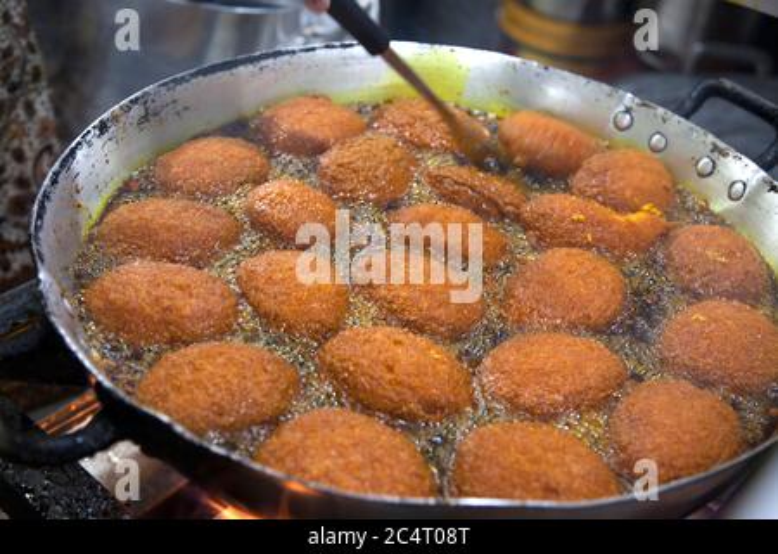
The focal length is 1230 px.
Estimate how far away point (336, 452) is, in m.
0.63
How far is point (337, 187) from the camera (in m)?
0.82
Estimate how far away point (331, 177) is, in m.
0.83
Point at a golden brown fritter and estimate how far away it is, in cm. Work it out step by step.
Position in the image: (348, 454)
Edges: (270, 438), (431, 473)
Apparent span = √((431 - 270)² + (473 - 438)²) = 165 px
Real span ≈ 8.5 cm
Distance = focal length · real span / apparent span = 1230 · 8.5 / 165 = 63.4 cm
